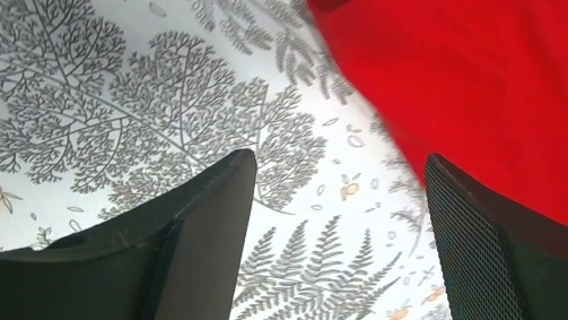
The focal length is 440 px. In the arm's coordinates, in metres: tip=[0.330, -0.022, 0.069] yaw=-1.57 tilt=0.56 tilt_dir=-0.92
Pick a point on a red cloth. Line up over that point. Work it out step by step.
Red cloth: at (523, 32)
Where the gripper would land: (280, 92)
Error right in the picture ~ 0.133 m
Error up in the picture ~ 0.007 m
Picture right, in the arm's axes = (cos(yaw), sin(yaw)) = (cos(-1.57), sin(-1.57)) = (0.001, -1.000)
Picture up, in the arm's axes = (-sin(yaw), cos(yaw)) = (1.000, 0.001)
Move = error right * picture right + error up * picture up = 0.133 * (0.001, -1.000) + 0.007 * (1.000, 0.001) = (0.007, -0.133) m
Goal = tip + move = (0.330, -0.022) + (0.007, -0.133) = (0.337, -0.155) m
Distance to move = sqrt(0.007**2 + (-0.133)**2) = 0.133 m
Lined up before moving (within 0.02 m)? 0.133 >= 0.02, so no
